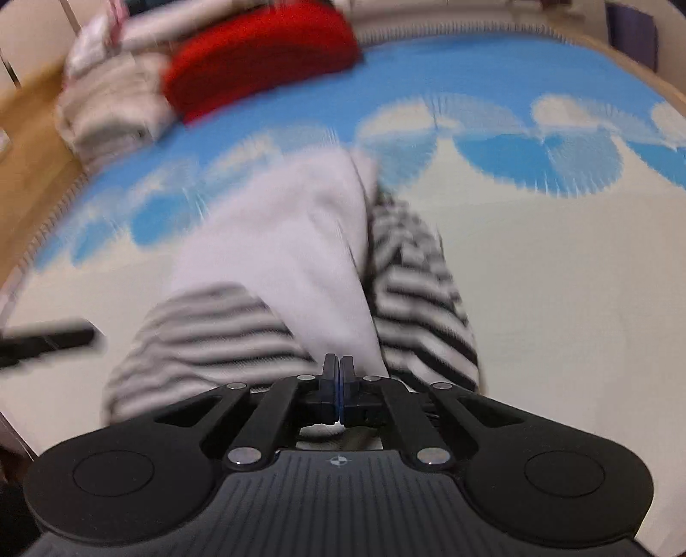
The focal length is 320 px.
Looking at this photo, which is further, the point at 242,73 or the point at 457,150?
the point at 242,73

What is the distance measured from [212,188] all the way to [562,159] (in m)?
0.56

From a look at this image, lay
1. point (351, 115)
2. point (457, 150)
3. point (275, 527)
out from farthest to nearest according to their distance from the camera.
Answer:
1. point (351, 115)
2. point (457, 150)
3. point (275, 527)

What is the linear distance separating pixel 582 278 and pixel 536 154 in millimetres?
211

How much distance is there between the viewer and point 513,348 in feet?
0.73

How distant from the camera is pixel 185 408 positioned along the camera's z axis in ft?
0.25

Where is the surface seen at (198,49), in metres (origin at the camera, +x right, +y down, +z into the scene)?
(-0.399, -0.677, 0.648)

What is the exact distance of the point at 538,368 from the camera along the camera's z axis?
8.08 inches

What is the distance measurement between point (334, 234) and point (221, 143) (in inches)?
24.51

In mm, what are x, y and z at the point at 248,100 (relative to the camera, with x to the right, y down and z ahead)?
(-276, -567, 817)

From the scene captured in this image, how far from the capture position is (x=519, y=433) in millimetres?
59

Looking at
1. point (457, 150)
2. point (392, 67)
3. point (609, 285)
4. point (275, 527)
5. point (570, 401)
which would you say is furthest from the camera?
point (392, 67)

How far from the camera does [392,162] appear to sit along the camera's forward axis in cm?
41.1

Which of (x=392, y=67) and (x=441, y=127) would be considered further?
(x=392, y=67)

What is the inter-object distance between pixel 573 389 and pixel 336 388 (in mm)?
199

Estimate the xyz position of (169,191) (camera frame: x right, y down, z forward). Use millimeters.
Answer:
(-357, -205, 581)

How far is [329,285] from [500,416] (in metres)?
0.11

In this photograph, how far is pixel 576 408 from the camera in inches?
6.93

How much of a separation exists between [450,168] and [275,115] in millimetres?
485

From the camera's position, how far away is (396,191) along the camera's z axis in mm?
370

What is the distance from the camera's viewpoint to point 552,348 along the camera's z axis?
0.21 meters

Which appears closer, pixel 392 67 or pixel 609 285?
pixel 609 285

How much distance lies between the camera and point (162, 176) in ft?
2.15
